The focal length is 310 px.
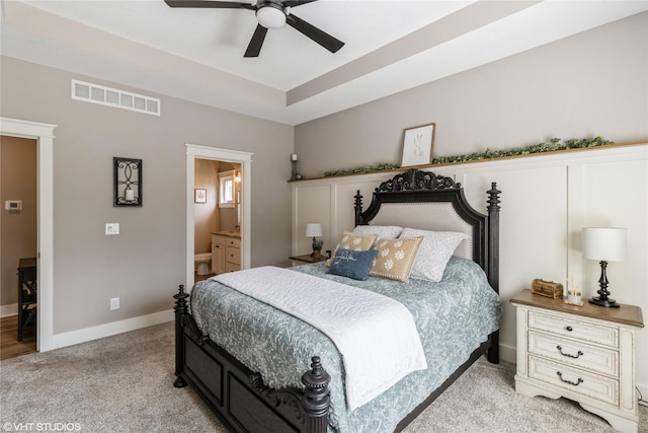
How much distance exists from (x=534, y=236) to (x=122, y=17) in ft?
13.4

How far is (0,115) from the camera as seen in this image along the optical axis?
9.26 ft

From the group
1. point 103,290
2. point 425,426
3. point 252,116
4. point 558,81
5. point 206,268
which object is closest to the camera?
point 425,426

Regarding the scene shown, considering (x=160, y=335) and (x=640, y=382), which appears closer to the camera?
(x=640, y=382)

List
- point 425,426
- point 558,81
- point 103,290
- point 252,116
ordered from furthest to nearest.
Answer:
point 252,116, point 103,290, point 558,81, point 425,426

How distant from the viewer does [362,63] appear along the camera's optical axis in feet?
10.8

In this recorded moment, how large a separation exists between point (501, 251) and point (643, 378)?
1.27 m

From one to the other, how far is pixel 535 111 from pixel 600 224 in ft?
3.65

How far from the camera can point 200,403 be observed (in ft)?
7.32

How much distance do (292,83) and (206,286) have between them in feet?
9.28

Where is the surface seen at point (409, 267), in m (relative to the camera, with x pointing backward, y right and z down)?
(-2.56, 0.71, 0.42)

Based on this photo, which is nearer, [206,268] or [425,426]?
[425,426]

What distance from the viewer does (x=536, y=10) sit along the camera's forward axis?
87.7 inches

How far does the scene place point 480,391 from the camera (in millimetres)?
2352

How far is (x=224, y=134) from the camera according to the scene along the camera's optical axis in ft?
14.3

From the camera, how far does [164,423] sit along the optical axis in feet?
6.61

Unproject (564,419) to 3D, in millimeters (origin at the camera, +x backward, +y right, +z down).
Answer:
(-2053, 1606, 1353)

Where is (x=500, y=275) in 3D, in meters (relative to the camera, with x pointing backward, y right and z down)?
(-2.96, 1.70, 0.57)

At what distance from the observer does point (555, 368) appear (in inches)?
86.8

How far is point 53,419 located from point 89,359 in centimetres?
90

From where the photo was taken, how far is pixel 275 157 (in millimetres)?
4996

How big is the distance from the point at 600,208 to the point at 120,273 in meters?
4.68
